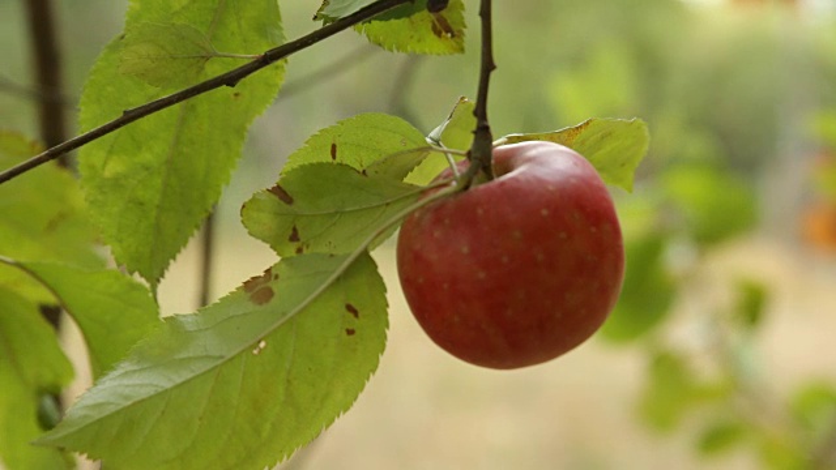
| max dimension of the green leaf at (325, 209) | 0.05 metres |
| breadth of the red apple | 0.07 metres |
| width of the green leaf at (325, 209) in scene | 0.03 metres |
| nearer item, the yellowing leaf at (601, 145) vs the red apple | The red apple |
